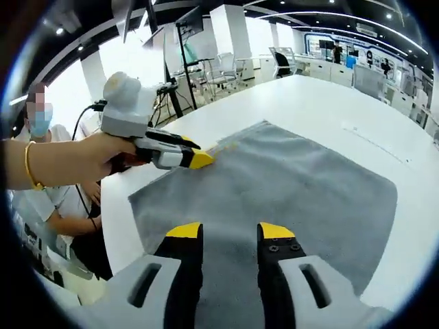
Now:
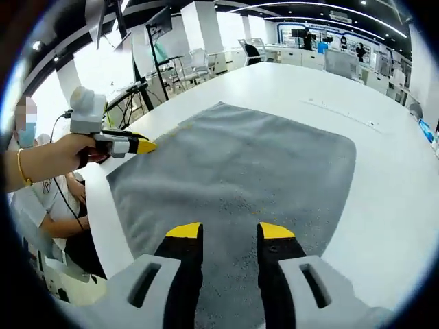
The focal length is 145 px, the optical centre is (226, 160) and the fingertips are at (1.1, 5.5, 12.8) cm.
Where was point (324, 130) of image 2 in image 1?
[372, 171]
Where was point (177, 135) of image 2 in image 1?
[217, 157]
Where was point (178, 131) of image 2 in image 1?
[218, 152]
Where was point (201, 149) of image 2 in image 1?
[248, 181]
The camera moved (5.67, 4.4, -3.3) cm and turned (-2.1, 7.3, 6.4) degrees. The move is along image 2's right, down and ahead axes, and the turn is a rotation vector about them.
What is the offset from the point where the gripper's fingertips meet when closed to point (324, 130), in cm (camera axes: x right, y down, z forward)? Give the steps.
In image 1: (372, 171)
Lens distortion: too large to triangulate
Depth by eye ≈ 24.5 cm
Right of the camera ≈ 20.4 cm
Down from the camera ≈ -6.2 cm
From the fingertips = (right, down, depth) − fingertips = (20.4, -6.2, 24.5) − (1.1, 5.5, 12.8) = (19.3, -11.7, 11.7) cm
Between the fingers? no
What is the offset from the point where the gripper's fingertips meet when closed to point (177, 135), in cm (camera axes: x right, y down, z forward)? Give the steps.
In image 1: (217, 157)
Lens distortion: too large to triangulate
Depth by eye ≈ 31.3 cm
Right of the camera ≈ -11.1 cm
Down from the camera ≈ -5.7 cm
From the fingertips = (right, down, depth) − fingertips = (-11.1, -5.7, 31.3) − (1.1, 5.5, 12.8) = (-12.2, -11.2, 18.5) cm
Between the fingers? no
